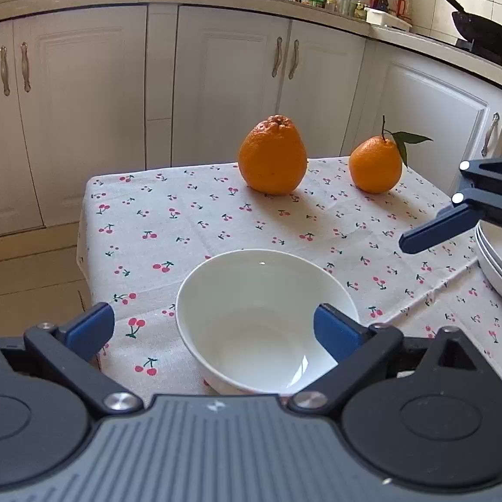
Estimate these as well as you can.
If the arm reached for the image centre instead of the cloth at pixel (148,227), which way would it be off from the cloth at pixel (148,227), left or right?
right
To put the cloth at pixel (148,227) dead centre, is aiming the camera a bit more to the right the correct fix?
no
